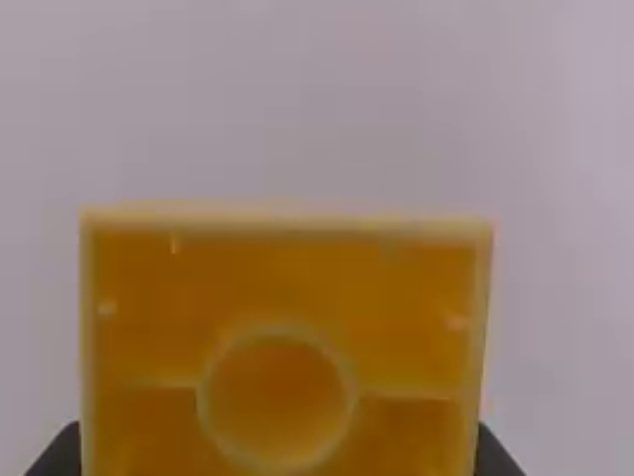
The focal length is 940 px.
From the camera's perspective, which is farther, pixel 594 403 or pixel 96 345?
pixel 594 403

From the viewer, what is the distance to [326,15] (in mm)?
242

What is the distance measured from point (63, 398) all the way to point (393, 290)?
0.218 m

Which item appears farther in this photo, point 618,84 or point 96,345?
point 618,84

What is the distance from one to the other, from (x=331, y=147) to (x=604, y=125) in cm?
6.8

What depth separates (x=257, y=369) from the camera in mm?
74

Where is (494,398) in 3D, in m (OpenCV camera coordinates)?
(0.044, 0.040, 0.245)

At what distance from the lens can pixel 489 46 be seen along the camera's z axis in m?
0.234

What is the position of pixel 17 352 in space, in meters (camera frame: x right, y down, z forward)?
(-0.088, 0.034, 0.275)

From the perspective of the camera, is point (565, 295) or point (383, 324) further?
point (565, 295)

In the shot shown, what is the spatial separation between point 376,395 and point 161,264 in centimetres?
2.0

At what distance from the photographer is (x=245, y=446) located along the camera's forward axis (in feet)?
0.244

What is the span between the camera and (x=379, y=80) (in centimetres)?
24.1

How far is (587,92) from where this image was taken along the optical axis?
9.07 inches

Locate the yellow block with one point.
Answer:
(281,453)

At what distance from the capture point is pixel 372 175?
24.5 cm

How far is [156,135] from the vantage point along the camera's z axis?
0.842 feet

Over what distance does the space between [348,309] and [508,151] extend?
17.1 centimetres
